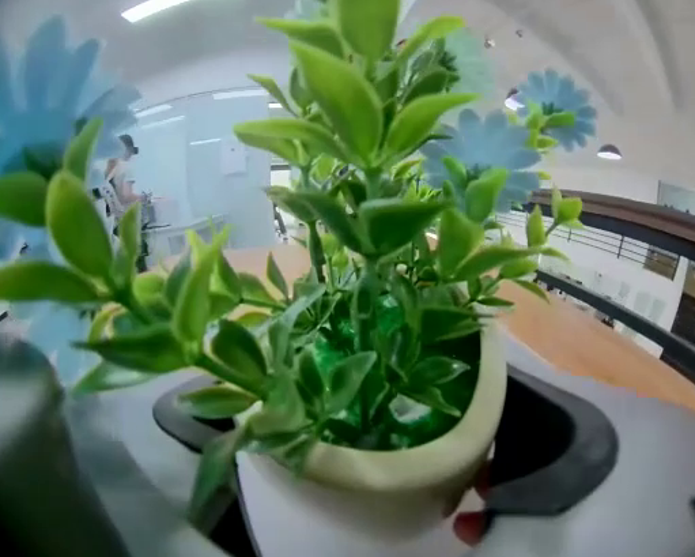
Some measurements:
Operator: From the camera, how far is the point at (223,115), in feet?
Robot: The z-distance from the camera to the point at (223,115) is 6.5 feet.
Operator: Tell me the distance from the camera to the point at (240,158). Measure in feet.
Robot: Relative to the camera, the point at (240,158) sits at a depth of 7.4 feet.
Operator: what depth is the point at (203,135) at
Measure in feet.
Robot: In camera coordinates, the point at (203,135) has a depth of 6.7 feet.
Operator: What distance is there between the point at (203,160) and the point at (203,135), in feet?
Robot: Between the point at (203,160) and the point at (203,135), the distance is 1.1 feet.
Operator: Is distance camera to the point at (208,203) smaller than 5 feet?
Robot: no
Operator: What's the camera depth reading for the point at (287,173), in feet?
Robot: The distance between the lens and the point at (287,173) is 17.5 feet.
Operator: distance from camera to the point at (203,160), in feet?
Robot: The scene depth at the point at (203,160) is 7.1 feet.
